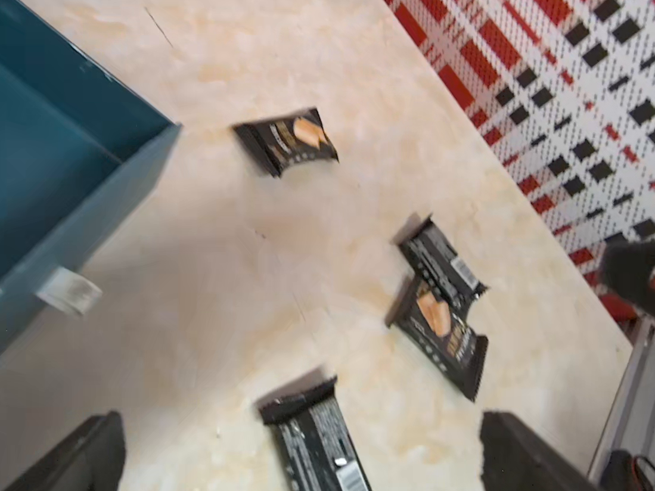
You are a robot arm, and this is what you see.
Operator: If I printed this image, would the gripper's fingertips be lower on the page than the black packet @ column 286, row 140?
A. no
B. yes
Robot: B.
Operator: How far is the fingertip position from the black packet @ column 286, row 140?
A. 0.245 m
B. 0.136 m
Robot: A.
